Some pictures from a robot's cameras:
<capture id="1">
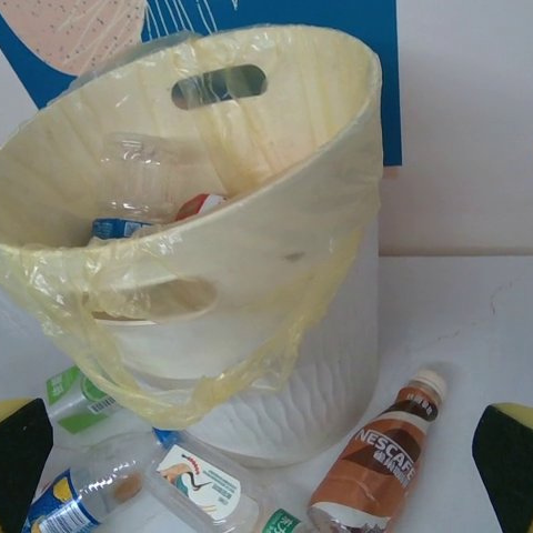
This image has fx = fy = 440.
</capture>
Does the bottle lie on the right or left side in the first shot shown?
right
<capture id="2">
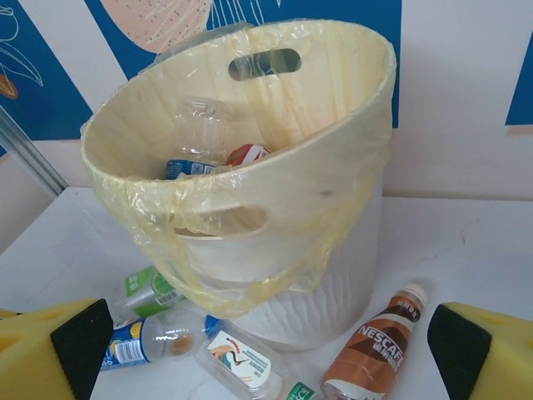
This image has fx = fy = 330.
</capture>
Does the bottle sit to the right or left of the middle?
right
